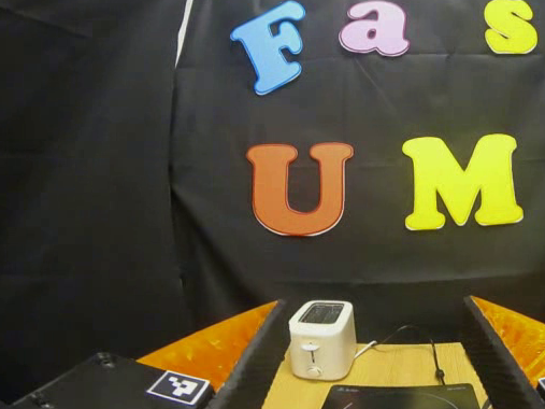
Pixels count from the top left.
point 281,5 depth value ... 1041 millimetres
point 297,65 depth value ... 1011 millimetres
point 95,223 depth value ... 832 millimetres
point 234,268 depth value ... 1021 millimetres
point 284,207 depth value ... 987 millimetres
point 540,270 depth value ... 730 millimetres
